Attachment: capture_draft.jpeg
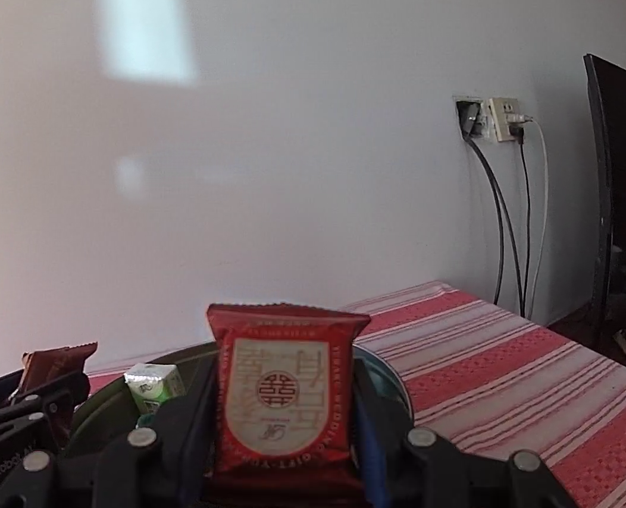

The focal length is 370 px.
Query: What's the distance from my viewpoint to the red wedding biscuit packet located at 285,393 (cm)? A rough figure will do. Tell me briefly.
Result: About 9 cm from the camera.
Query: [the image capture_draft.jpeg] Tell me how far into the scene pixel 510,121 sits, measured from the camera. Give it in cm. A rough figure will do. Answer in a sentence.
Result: It's about 72 cm away.
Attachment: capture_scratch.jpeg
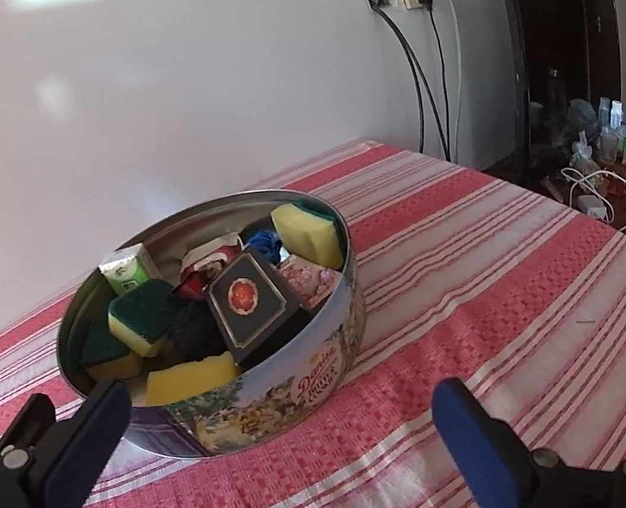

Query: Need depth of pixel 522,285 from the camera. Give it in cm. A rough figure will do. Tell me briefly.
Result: 28 cm, roughly.
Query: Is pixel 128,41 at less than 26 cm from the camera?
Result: No.
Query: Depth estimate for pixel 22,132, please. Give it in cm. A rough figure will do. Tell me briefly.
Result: Around 40 cm.
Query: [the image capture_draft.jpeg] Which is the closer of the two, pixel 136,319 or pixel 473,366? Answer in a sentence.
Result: The nearer one is pixel 473,366.
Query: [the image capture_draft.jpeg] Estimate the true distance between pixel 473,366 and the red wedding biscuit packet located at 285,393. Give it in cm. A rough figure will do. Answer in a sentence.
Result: I get 37 cm.
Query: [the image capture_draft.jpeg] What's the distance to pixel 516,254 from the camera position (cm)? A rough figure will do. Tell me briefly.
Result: Somewhere near 77 cm.
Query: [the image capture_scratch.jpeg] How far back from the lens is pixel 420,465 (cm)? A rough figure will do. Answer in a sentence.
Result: The depth is 19 cm.
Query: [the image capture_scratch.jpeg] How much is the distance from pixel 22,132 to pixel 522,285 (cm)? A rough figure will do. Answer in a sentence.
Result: They're about 65 cm apart.
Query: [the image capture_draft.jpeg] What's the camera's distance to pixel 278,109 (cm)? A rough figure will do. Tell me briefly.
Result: Roughly 56 cm.
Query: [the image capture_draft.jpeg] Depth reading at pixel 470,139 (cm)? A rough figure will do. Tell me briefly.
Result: 69 cm from the camera.
